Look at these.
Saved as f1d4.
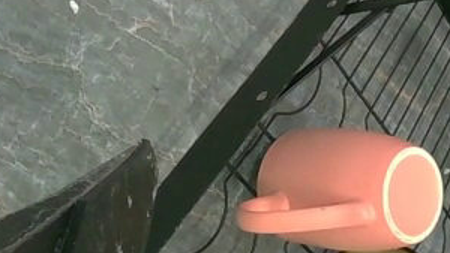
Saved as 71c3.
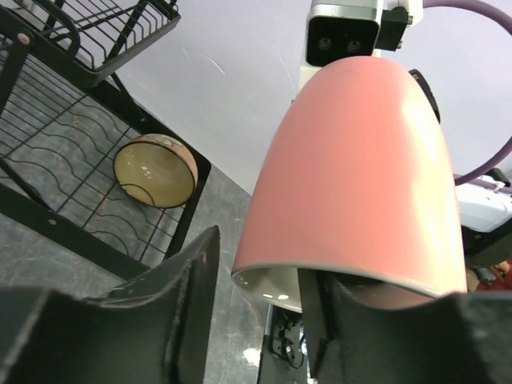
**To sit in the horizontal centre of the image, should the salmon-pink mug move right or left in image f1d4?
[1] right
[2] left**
2

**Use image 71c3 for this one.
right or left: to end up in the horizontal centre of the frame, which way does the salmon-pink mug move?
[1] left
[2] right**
1

